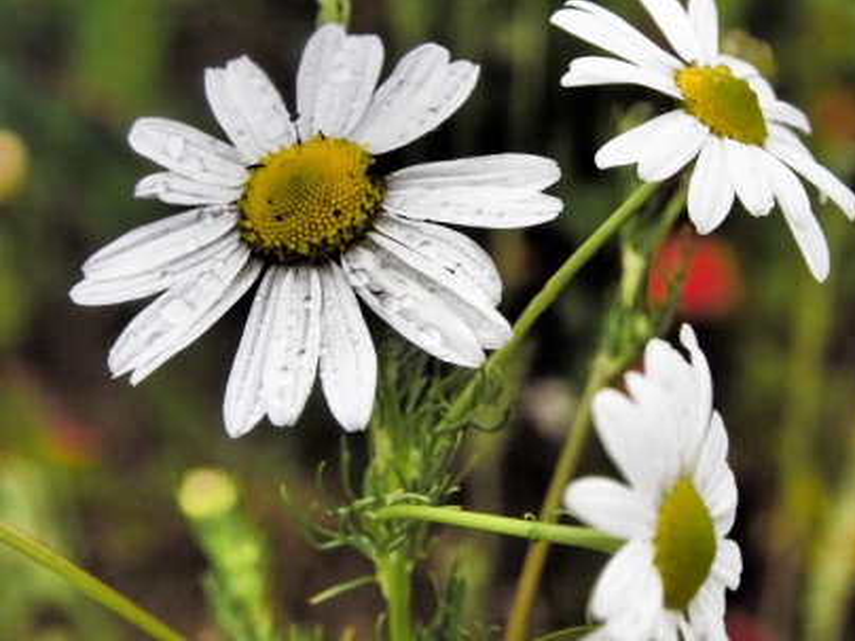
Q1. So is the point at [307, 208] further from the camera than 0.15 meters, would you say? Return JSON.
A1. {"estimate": true}

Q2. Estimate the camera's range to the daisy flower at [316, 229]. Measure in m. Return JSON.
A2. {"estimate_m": 0.19}

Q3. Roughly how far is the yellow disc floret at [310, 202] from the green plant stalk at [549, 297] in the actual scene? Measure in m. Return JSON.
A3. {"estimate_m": 0.02}

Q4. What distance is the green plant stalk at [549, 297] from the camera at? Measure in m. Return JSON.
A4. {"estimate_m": 0.19}

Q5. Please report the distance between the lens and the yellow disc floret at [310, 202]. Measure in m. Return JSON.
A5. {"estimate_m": 0.19}

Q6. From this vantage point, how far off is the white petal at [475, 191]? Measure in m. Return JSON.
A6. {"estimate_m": 0.19}

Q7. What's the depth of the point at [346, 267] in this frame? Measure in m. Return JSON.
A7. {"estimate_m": 0.19}

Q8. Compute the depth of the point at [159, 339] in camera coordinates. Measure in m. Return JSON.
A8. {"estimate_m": 0.19}

